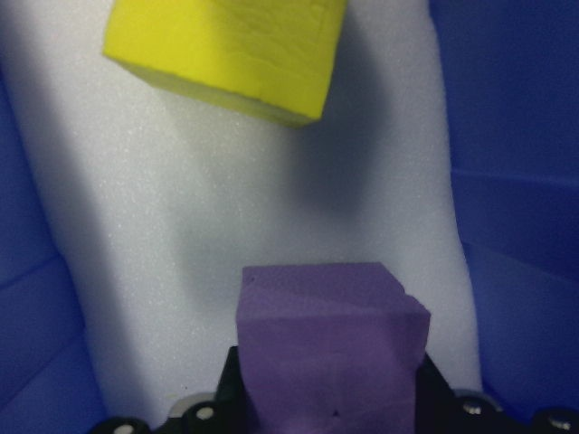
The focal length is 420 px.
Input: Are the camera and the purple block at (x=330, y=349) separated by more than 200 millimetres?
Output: No
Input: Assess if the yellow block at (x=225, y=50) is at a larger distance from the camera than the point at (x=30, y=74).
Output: No
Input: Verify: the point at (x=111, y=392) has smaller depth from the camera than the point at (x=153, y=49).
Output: No
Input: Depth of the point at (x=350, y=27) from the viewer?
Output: About 171 millimetres
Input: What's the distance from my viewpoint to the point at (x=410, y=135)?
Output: About 179 millimetres
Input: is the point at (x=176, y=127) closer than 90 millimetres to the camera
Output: No
